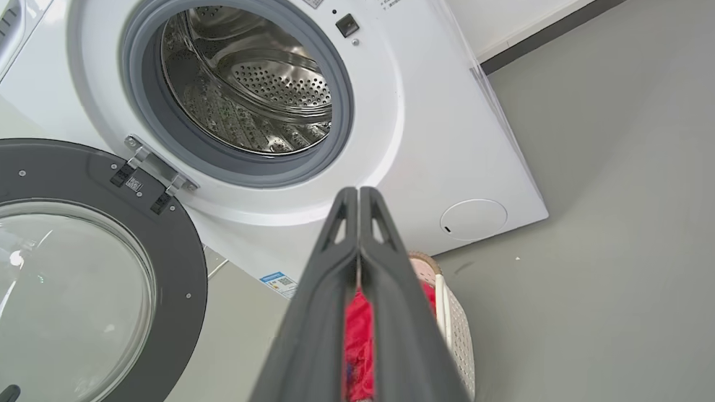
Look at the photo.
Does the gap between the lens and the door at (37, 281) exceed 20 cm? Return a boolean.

True

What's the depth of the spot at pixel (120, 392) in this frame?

I'd say 53 cm.

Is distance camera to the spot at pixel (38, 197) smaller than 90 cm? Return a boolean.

True

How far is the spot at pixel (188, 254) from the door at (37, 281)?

It comes to 20 cm.

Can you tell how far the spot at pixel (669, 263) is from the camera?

Somewhere near 49 cm.

